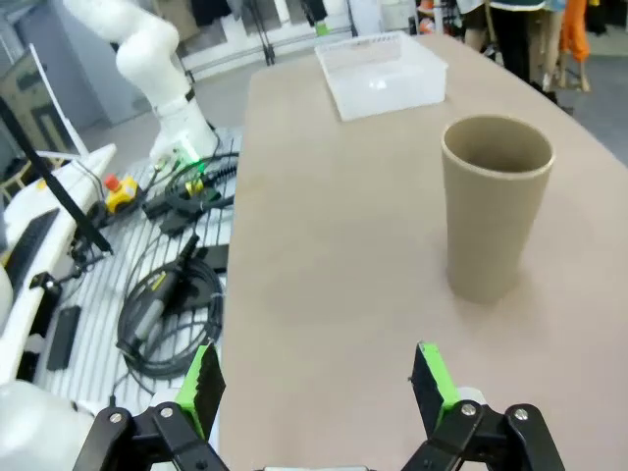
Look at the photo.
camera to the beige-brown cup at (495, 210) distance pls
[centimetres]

22.2

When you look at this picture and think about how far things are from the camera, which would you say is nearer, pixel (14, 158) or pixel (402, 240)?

pixel (402, 240)

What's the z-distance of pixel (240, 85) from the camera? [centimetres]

316.1

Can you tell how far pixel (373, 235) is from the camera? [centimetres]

40.5

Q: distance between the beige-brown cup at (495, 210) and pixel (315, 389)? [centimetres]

20.7

